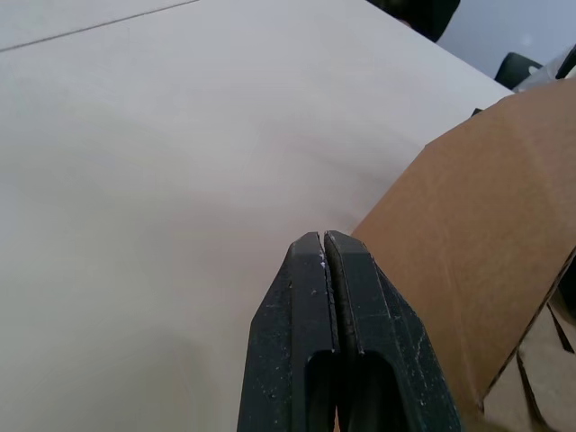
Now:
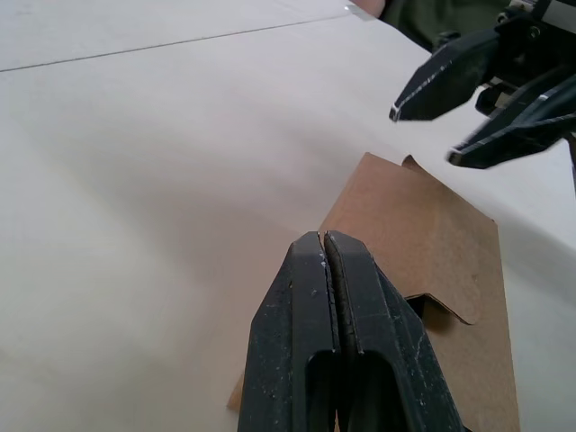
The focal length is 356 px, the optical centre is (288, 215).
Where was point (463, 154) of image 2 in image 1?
moved
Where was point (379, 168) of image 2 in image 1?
[419, 181]
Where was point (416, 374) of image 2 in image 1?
on the gripper
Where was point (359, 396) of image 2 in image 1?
on the gripper
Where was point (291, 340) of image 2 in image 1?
on the gripper
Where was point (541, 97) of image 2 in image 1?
out of view
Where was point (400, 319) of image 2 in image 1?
on the gripper
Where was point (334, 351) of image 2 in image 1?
on the gripper
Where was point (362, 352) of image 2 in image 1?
on the gripper
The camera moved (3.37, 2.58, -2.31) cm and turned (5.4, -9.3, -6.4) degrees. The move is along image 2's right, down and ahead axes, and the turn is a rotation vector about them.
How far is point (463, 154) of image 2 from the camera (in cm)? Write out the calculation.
In image 1: it moved, so can't triangulate
Depth by eye ≈ 11.2 cm
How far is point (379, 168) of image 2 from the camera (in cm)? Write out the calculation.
In image 1: (419, 181)
Lens distortion: small
Without the rotation = (419, 181) rotated by (-5.4, 9.3, 6.4) degrees = (490, 233)
Shift in x = 490 - 379 = 111 px
Pixels from centre = 490 - 288 = 202 px
Depth = (focal length * move right - pixels from centre * move ahead) / shift = (356 * 3.37 - 202 * (-2.31)) / 111 = (1199.72 - (-466.62)) / 111 = 1666.34 / 111 = 15.0 cm
